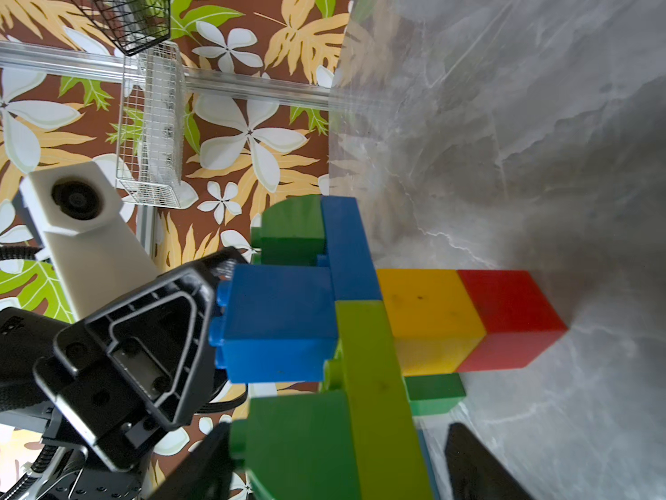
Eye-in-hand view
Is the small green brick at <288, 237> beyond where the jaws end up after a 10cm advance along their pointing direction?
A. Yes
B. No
B
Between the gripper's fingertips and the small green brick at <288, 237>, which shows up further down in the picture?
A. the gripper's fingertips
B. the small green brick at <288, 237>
A
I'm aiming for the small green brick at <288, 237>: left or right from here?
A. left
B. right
A
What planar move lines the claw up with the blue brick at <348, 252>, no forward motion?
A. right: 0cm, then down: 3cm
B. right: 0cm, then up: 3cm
B
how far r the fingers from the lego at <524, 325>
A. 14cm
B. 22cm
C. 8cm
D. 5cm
C
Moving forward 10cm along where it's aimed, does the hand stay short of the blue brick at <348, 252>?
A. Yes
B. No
B
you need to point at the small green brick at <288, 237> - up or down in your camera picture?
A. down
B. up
B
